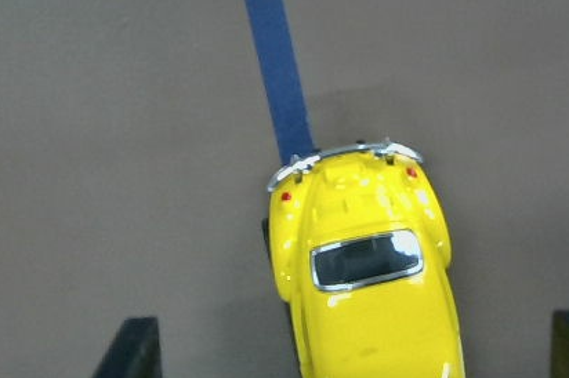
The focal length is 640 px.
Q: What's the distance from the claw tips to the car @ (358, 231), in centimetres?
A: 2.4
